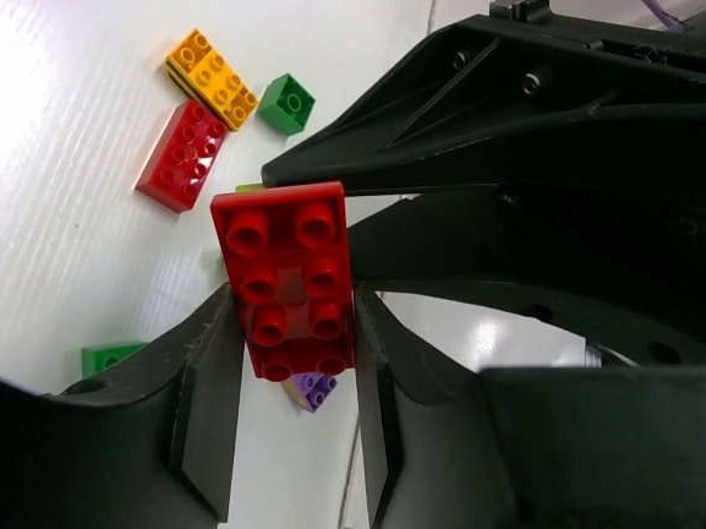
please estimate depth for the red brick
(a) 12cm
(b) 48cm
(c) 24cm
(a) 12cm
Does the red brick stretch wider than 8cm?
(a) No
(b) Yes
(a) No
